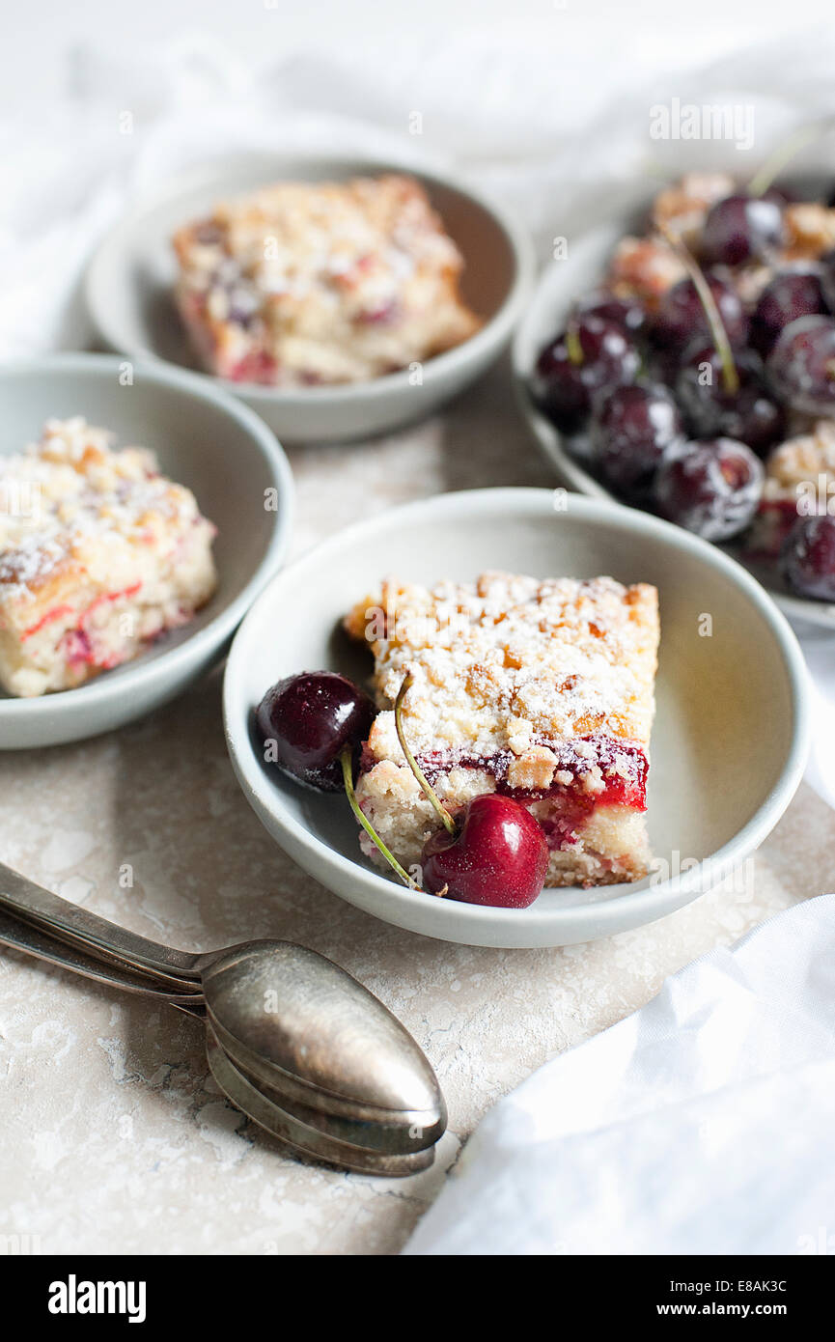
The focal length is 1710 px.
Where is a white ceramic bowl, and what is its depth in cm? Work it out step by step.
Location: (696, 698)
Opposite edges: (229, 666), (804, 726)
Size in the image = √((804 - 229)² + (726 - 666)²) = 578 px
Physical size ≈ 14.0 cm
Distance = focal length · physical size / size in the image = 1710 · 14.0 / 578 = 41.4 cm
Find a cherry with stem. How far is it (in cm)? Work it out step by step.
Location: (709, 309)
Opposite edges: (665, 224), (738, 389)
Size in the image = √((738 - 665)² + (389 - 224)²) = 180 px
Physical size ≈ 5.0 cm
Distance = focal length · physical size / size in the image = 1710 · 5.0 / 180 = 47.5 cm
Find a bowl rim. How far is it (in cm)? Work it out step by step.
Location: (533, 914)
Opposite edges: (227, 745), (807, 729)
Size in the image = √((807 - 227)² + (745 - 729)²) = 580 px
Physical size ≈ 12.8 cm
Distance = focal length · physical size / size in the image = 1710 · 12.8 / 580 = 37.7 cm
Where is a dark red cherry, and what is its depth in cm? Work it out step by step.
Location: (488, 855)
Opposite edges: (423, 873), (545, 842)
Size in the image = √((545 - 423)² + (873 - 842)²) = 126 px
Physical size ≈ 2.7 cm
Distance = focal length · physical size / size in the image = 1710 · 2.7 / 126 = 36.6 cm
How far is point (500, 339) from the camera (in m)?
0.51
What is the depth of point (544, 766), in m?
0.38
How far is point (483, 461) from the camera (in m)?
0.52
